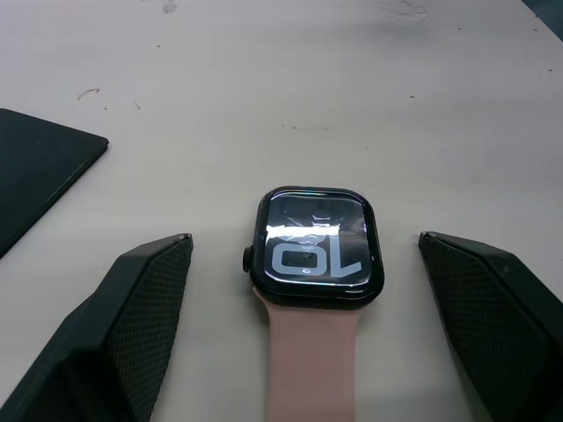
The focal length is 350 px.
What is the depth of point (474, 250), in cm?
7.7
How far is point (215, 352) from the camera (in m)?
0.085
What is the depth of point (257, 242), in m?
0.089
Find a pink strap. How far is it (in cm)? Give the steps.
Position in the image: (311, 340)
Endpoints: (270, 356), (354, 356)
Size in pixels = 354 - 270 = 84 px
True size ≈ 2.0 cm
Depth = focal length * true size / size in pixels = 350 * 2.0 / 84 = 8.3 cm
